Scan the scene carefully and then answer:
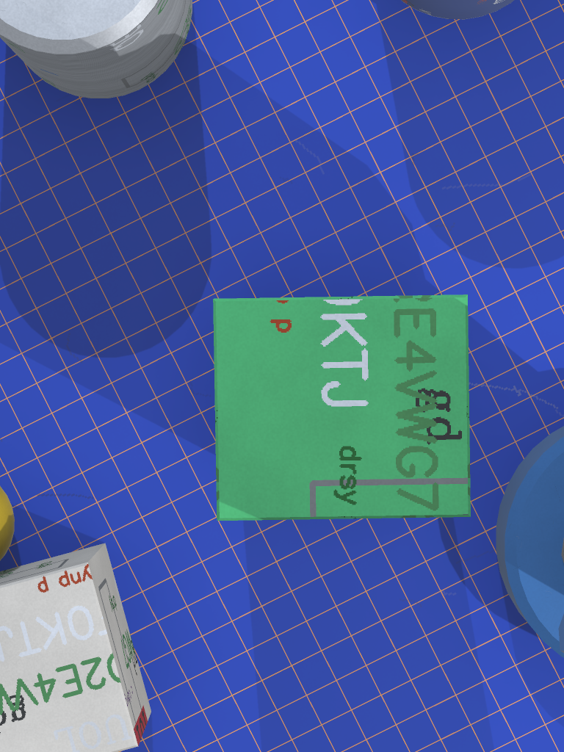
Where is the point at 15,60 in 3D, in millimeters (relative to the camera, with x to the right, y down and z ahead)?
(-106, -126, 655)

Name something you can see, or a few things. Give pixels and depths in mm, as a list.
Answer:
- box (341, 407): 464 mm

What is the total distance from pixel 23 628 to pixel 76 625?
0.02 meters

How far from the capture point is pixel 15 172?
2.153 feet

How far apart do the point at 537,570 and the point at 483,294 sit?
113mm

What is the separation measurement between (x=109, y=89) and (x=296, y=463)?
0.738ft

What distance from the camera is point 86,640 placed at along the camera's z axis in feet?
1.98

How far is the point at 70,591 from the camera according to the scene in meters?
0.60

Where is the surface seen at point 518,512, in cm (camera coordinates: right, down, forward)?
(9.0, 5.2, 62.4)

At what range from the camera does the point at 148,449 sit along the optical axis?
0.66 m

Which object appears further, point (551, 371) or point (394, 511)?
point (551, 371)

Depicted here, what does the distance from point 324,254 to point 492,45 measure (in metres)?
0.11

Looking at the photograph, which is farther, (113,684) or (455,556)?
(455,556)

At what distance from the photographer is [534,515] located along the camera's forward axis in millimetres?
623

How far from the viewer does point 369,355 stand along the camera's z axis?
46.4cm

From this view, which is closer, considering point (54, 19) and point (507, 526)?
point (54, 19)

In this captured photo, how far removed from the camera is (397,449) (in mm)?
464

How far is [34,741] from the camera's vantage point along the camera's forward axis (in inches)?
23.74
